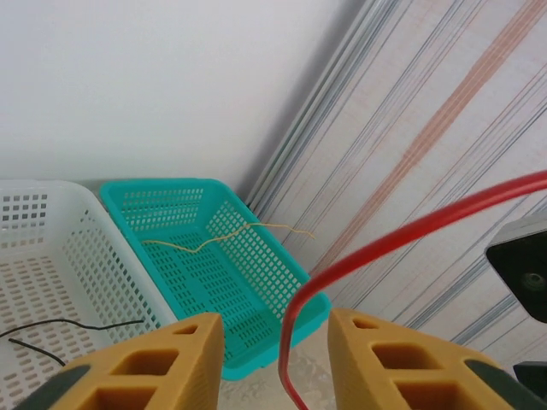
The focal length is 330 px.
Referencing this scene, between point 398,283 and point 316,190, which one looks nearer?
point 398,283

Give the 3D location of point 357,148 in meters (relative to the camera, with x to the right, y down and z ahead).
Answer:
(0.195, -0.122, 0.742)

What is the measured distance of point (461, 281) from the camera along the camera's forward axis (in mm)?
630

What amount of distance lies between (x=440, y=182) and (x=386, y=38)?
1.037ft

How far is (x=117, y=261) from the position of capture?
1.401ft

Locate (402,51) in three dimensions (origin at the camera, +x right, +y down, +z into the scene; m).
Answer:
(0.267, -0.306, 0.669)

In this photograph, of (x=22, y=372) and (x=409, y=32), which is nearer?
(x=22, y=372)

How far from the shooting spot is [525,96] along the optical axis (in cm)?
55.5

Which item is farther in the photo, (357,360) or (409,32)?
(409,32)

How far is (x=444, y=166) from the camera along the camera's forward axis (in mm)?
636

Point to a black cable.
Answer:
(65, 320)

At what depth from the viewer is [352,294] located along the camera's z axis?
0.767 meters

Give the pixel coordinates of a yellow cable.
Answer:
[226,237]

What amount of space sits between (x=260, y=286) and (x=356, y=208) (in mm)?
288

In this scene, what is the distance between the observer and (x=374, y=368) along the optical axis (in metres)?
0.062

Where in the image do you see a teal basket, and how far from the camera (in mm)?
(256, 281), 628 mm

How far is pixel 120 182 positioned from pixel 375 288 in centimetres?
56.0

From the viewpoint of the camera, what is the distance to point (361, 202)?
29.28 inches

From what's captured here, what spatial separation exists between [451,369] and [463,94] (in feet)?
2.226

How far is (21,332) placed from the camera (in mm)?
383
